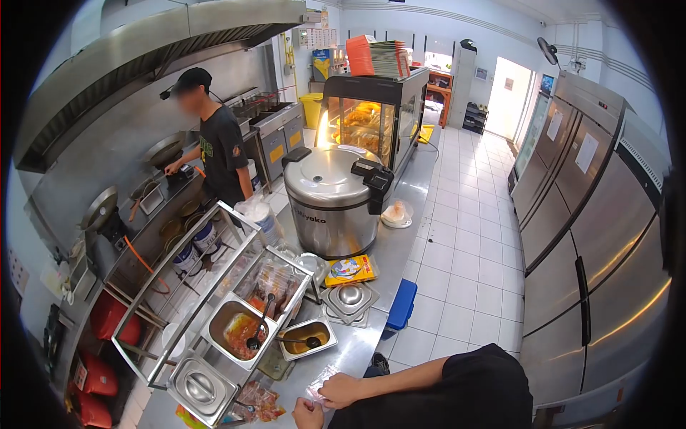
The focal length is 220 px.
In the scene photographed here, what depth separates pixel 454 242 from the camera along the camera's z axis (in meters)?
2.024

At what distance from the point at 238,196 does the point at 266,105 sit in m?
1.668

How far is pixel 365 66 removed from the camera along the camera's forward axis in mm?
792

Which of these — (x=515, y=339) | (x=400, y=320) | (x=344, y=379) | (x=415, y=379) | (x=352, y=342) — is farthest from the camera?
(x=515, y=339)

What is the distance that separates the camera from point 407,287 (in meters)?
1.178

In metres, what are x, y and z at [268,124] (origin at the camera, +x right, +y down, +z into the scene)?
(-0.818, -1.050, 2.162)

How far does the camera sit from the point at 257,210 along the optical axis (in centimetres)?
81.3

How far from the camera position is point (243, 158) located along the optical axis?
3.406 ft

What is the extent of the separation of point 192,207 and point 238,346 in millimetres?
2020

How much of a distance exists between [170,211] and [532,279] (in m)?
3.796

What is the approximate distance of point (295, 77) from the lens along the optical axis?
9.513 feet

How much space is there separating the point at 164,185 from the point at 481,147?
5088 millimetres

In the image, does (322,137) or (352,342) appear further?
(322,137)

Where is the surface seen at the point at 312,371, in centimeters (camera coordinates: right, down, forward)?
(-10.1, 52.7, 62.3)

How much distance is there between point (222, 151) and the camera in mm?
950

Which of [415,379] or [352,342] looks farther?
[352,342]

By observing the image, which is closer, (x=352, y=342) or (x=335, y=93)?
(x=352, y=342)

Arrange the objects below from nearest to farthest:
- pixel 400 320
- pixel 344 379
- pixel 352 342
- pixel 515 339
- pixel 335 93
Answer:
1. pixel 344 379
2. pixel 352 342
3. pixel 335 93
4. pixel 400 320
5. pixel 515 339

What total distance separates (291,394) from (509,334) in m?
1.877

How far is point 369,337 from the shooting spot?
710 mm

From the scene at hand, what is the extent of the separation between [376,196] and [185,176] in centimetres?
162.1

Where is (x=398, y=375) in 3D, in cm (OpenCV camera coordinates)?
(13.4, 36.7, 40.8)

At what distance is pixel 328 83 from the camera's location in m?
0.872
